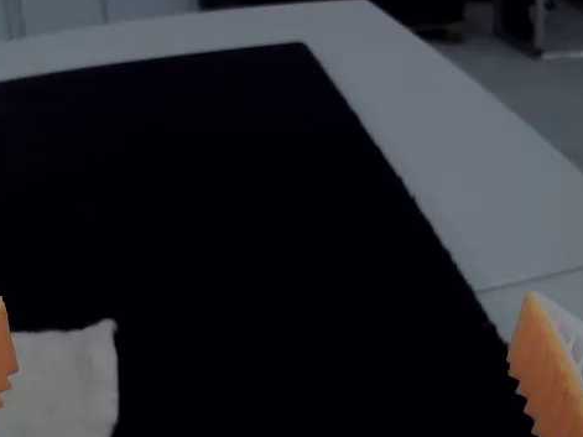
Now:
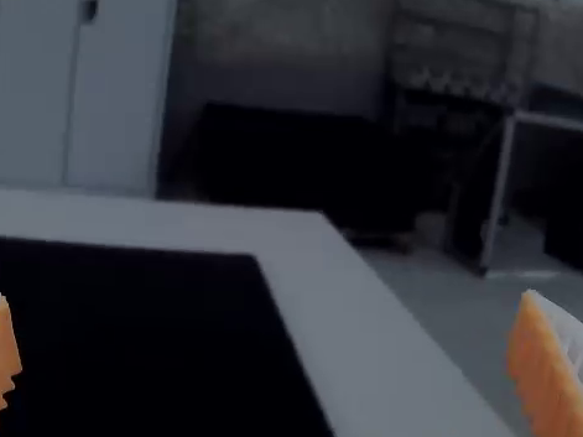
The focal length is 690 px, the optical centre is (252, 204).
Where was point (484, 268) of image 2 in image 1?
[539, 50]
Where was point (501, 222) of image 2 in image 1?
[548, 7]
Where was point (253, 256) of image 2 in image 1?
[304, 44]
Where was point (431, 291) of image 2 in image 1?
[489, 78]
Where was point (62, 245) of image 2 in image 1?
[104, 68]
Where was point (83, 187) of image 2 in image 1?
[126, 27]
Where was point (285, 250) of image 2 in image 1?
[335, 35]
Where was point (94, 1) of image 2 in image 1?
out of view
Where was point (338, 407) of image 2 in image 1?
[414, 179]
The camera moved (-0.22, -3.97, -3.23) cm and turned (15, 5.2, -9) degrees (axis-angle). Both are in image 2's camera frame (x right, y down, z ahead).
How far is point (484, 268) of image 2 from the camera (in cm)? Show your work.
Same point in image 1: (539, 50)
Lens distortion: too large to triangulate
Depth by eye ≈ 311.9 cm
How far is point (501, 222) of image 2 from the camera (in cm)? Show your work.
Same point in image 1: (548, 7)
Lens distortion: too large to triangulate
Depth by eye ≈ 402.8 cm
